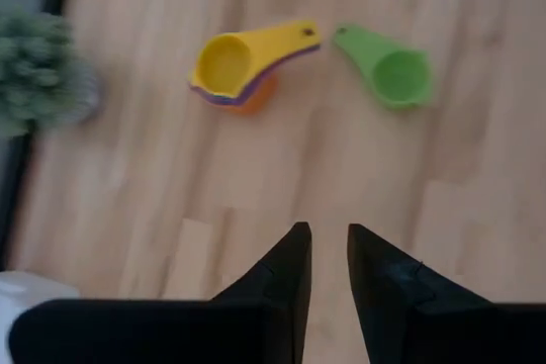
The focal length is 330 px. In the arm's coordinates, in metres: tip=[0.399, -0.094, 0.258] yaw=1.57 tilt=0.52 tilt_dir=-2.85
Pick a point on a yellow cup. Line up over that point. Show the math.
Yellow cup: pixel (232, 62)
Where the gripper would land: (355, 236)
Offset right in the image ~ -0.126 m
Offset up in the image ~ 0.190 m
Image right, in the arm's axes = (cos(yaw), sin(yaw)) = (cos(1.57), sin(1.57)) = (0.001, 1.000)
Image up, in the arm's axes = (-sin(yaw), cos(yaw)) = (-1.000, 0.001)
Move = offset right * image right + offset up * image up = -0.126 * (0.001, 1.000) + 0.190 * (-1.000, 0.001) = (-0.190, -0.126) m
New position = tip + move = (0.399, -0.094) + (-0.190, -0.126) = (0.209, -0.220) m
Length of the move = sqrt((-0.190)**2 + (-0.126)**2) = 0.228 m
Lined up already (within 0.02 m)? 0.228 >= 0.02, so no
